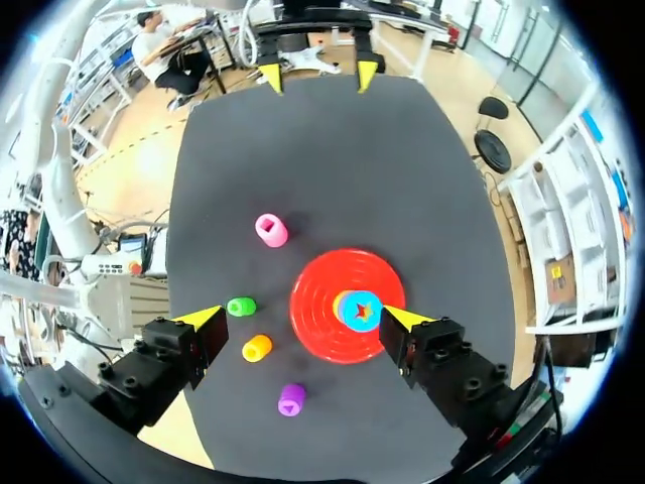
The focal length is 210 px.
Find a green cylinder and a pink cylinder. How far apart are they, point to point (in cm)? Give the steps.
Green cylinder: at (240, 307), depth: about 26.2 cm
Pink cylinder: at (269, 227), depth: about 30.6 cm
Gap in the image plane: about 11.2 cm
Depth gap = 30.6 - 26.2 = 4.4 cm
Straight-line distance = sqrt(gap in the image plane^2 + depth gap^2) = sqrt(11.2^2 + 4.4^2) = 12.0 cm
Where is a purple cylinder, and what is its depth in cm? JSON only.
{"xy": [292, 397], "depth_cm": 23.3}
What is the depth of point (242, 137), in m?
0.411
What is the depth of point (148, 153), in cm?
142.9
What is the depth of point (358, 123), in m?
0.404
